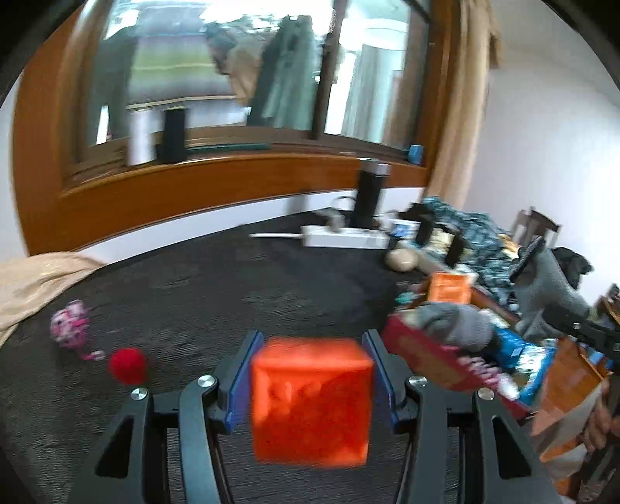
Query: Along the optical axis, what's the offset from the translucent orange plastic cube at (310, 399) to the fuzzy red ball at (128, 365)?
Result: 9.0 cm.
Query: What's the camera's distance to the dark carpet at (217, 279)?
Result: 35.4 cm.
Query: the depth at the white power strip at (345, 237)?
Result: 50.3 cm.
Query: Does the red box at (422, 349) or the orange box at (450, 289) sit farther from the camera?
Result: The orange box.
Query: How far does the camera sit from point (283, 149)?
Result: 56.4 cm.
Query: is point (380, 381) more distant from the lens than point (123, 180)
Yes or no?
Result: No.
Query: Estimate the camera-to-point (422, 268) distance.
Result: 47.9 cm.
